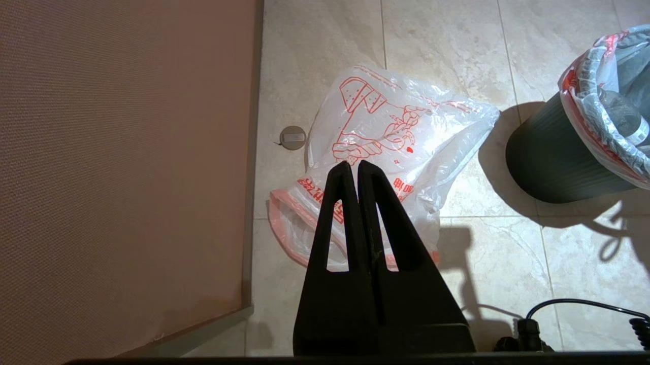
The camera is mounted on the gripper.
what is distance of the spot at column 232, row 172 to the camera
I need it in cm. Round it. 56 cm
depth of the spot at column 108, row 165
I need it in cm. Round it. 27 cm
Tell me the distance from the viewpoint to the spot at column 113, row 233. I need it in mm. 278 mm
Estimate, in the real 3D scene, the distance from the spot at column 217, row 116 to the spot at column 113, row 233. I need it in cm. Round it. 27 cm
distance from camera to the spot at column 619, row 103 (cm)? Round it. 57 cm
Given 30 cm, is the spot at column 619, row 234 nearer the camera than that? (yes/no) No
